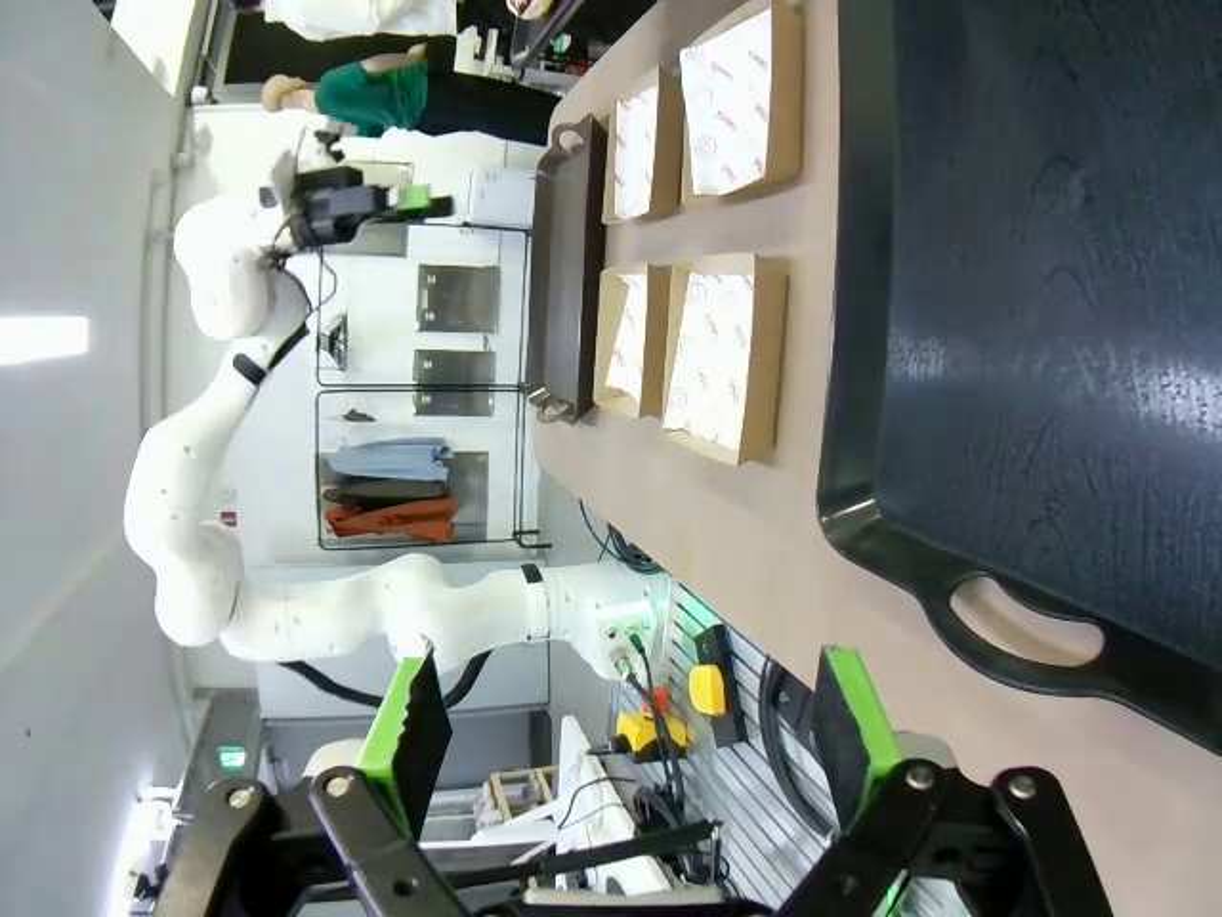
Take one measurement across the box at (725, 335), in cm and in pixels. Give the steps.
Actual size ≈ 14.9 cm
Edge pixels: (716, 460), (732, 254)
Size in pixels = √((732 - 716)² + (460 - 254)²) = 207 px
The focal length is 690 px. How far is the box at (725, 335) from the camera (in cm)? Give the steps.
Depth = focal length · actual size / size in pixels = 690 · 14.9 / 207 = 49.7 cm
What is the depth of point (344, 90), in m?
2.243
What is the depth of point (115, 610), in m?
2.721
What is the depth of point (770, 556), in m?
0.470
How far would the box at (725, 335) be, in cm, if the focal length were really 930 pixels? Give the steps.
Depth = focal length · actual size / size in pixels = 930 · 14.9 / 207 = 66.9 cm
